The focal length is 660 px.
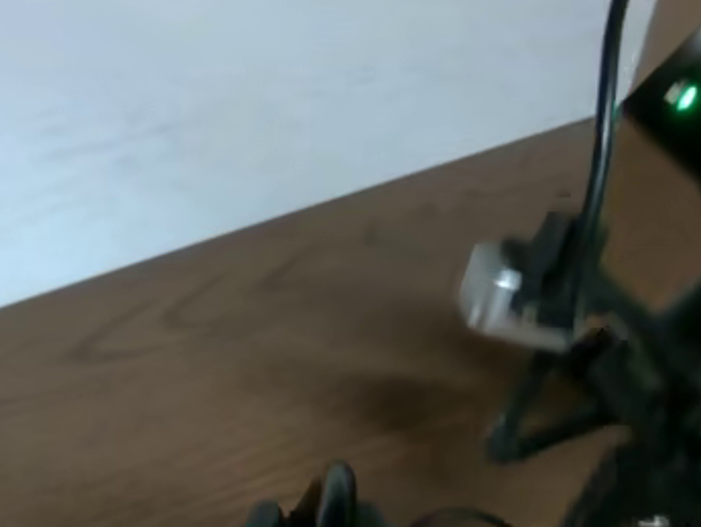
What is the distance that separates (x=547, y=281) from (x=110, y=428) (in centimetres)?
41.3

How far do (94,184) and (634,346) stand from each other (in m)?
0.522

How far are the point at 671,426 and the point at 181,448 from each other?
38.9cm

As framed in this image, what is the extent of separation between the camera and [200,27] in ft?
2.018

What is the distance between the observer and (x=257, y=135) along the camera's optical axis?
2.324 feet

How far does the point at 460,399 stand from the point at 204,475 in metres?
0.227

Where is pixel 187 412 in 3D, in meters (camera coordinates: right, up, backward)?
(-0.138, -0.126, -0.547)

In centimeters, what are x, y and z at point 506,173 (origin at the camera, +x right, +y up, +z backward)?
(20.4, 11.6, -89.1)

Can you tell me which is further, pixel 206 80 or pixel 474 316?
pixel 206 80

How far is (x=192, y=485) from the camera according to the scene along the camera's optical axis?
1.611 ft

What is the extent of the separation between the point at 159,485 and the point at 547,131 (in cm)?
75.7

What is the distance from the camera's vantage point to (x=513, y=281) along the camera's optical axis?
23.9 centimetres

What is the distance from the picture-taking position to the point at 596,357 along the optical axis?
0.292 metres

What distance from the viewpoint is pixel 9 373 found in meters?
0.567

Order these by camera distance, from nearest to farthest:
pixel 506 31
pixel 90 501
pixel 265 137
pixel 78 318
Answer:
pixel 90 501 < pixel 78 318 < pixel 265 137 < pixel 506 31

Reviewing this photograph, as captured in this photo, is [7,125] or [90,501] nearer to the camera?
[90,501]

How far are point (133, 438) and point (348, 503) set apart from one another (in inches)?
19.03

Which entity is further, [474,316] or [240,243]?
[240,243]

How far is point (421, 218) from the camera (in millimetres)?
798

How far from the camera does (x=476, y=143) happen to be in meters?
0.919

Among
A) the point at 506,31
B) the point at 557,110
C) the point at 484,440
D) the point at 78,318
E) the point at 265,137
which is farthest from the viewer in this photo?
the point at 557,110

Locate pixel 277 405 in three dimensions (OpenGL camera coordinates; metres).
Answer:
(-0.063, -0.122, -0.559)

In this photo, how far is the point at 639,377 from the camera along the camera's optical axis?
256mm
